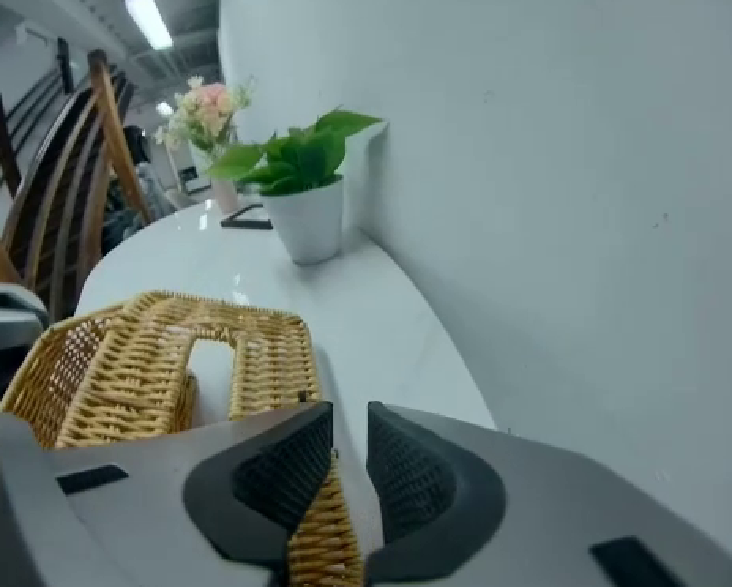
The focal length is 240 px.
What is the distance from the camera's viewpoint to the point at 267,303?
0.272m

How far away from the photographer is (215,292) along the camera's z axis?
11.78 inches

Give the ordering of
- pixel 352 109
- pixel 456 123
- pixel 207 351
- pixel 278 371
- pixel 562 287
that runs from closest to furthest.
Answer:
pixel 278 371 → pixel 562 287 → pixel 456 123 → pixel 207 351 → pixel 352 109

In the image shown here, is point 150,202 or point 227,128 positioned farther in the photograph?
point 150,202

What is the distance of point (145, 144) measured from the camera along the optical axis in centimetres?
284.3

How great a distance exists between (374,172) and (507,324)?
9.48 inches

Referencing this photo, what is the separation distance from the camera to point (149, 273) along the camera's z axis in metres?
0.367

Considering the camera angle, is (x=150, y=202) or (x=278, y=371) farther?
(x=150, y=202)

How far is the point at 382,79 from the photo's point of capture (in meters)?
0.213

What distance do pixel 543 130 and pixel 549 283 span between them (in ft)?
0.355

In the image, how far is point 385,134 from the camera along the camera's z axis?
0.820ft

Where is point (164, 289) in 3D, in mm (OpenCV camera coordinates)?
(-332, -4, 319)

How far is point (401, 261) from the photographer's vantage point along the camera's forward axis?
0.317 m

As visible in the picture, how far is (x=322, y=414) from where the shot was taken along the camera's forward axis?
9.3 cm

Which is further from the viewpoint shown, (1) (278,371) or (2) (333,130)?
(2) (333,130)

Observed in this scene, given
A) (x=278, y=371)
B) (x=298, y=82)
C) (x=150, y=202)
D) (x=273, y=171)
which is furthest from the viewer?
(x=150, y=202)

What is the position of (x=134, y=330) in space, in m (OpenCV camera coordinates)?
(-0.146, 0.025, 0.113)

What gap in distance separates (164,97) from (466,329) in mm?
5942

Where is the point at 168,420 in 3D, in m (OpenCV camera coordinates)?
(-0.105, 0.070, 0.096)

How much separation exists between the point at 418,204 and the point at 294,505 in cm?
26.8

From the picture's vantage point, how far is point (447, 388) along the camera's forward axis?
173mm

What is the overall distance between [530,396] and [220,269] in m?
0.444

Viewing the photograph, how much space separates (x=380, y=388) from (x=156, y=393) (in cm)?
15.0
